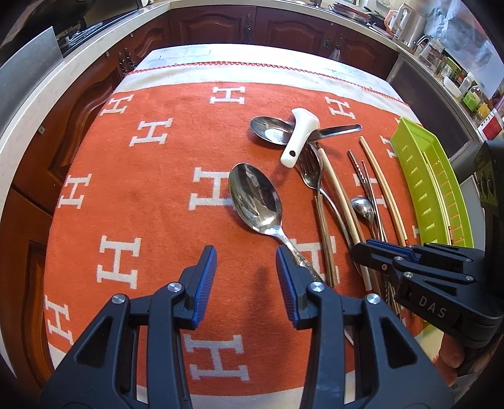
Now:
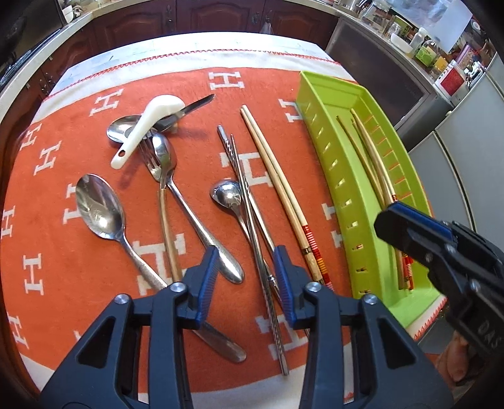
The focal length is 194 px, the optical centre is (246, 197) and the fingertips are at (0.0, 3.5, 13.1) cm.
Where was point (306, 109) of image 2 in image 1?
[402, 149]
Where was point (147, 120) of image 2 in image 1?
[305, 129]
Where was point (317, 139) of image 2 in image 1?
[410, 175]
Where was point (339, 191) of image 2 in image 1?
[425, 216]
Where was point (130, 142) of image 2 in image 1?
[297, 146]
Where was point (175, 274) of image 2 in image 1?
[330, 270]
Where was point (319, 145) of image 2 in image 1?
[411, 180]
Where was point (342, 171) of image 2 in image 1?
[431, 203]
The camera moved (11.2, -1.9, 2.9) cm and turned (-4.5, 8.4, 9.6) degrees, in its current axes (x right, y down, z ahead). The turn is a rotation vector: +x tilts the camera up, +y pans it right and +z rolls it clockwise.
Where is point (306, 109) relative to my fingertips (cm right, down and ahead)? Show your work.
Same point in image 1: (402, 149)
Lens distortion: too large to triangulate
Depth ~ 20.9 cm
Right of the camera ~ 7.2 cm
Down from the camera ~ -10.7 cm
From the fingertips = (right, down, depth) - fingertips = (7.2, -10.7, 20.9) - (0.0, 3.5, 13.1) = (7.2, -14.2, 7.8) cm
Between the fingers? no
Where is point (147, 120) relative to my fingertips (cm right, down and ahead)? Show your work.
Same point in image 1: (305, 129)
Lens distortion: too large to triangulate
Depth ~ 15.5 cm
Right of the camera ~ -9.3 cm
Down from the camera ~ -7.3 cm
From the fingertips = (right, down, depth) - fingertips = (-9.3, -7.3, 15.5) - (0.0, 3.5, 13.1) = (-9.3, -10.8, 2.4) cm
Between the fingers? no
